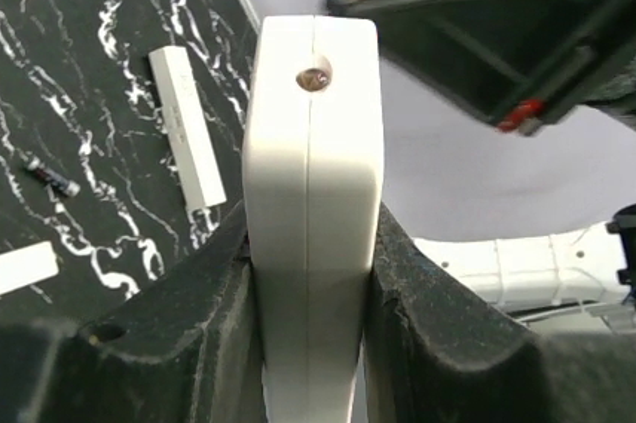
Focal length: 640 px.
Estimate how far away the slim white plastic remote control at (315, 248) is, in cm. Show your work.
Actual size ≈ 1.8 cm
Edges: (250, 248), (373, 248)
Size in pixels = 373 − 250 = 123 px
Depth = focal length × actual size ÷ size in pixels = 640 × 1.8 ÷ 123 = 9.4 cm
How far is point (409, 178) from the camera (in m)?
0.908
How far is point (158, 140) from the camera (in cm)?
57.9
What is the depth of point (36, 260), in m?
0.434
